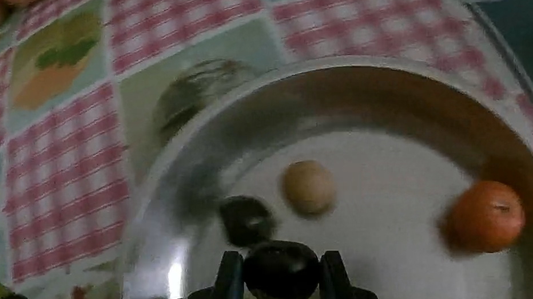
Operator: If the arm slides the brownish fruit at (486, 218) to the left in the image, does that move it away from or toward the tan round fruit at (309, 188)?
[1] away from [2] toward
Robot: [2]
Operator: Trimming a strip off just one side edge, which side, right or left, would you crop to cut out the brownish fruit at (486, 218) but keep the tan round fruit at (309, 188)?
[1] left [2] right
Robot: [2]
